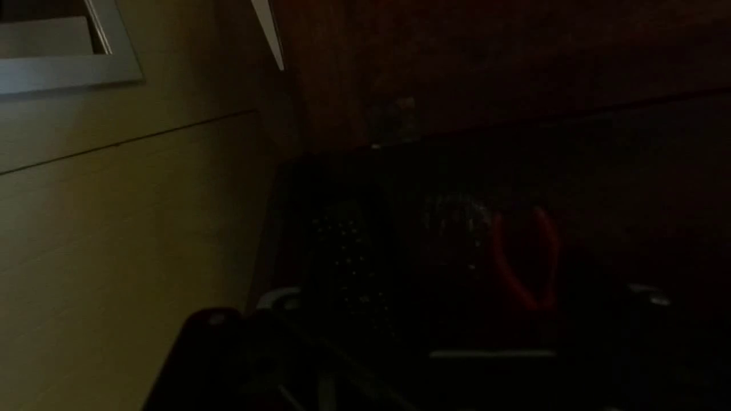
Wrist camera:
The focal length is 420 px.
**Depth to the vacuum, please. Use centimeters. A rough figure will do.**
not in this picture

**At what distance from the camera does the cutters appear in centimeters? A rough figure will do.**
about 33 cm

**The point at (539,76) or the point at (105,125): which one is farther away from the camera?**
the point at (105,125)

